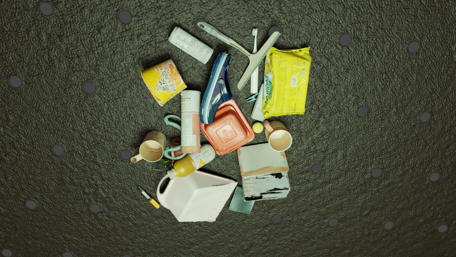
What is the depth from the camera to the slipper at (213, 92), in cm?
110.9
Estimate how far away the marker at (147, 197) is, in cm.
131.4
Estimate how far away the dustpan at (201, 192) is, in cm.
128.3
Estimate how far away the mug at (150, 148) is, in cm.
118.8
